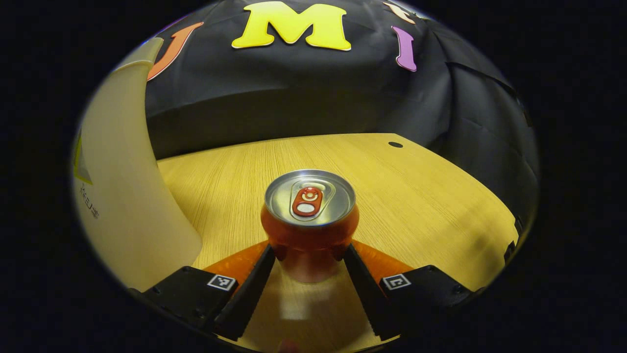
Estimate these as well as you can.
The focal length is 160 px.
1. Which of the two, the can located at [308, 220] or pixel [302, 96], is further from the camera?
pixel [302, 96]
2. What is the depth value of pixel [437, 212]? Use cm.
19.6
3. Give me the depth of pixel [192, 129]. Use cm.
33.6
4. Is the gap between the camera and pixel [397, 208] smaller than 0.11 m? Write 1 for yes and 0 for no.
0
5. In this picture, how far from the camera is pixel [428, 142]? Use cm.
61.0
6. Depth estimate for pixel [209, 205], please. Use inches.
8.5
